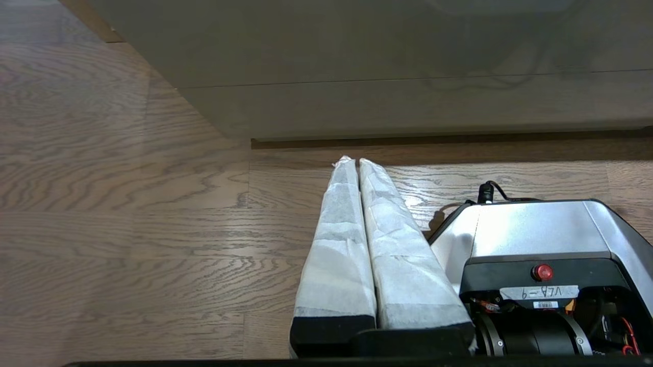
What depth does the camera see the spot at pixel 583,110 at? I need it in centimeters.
70.2 cm.
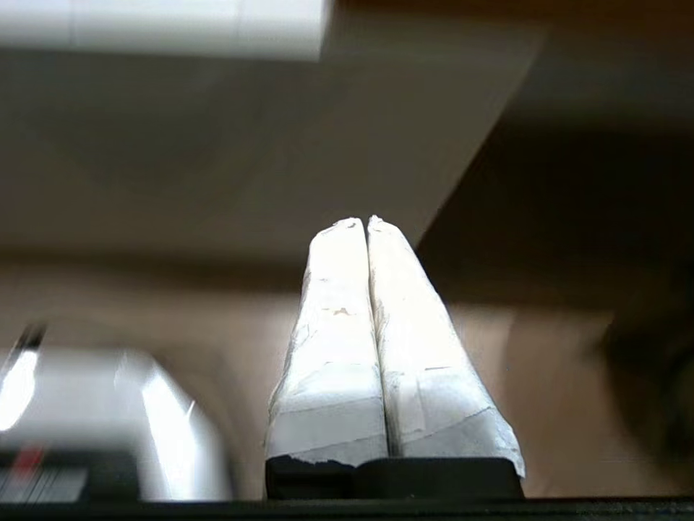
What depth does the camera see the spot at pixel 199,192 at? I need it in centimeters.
61.4 cm.
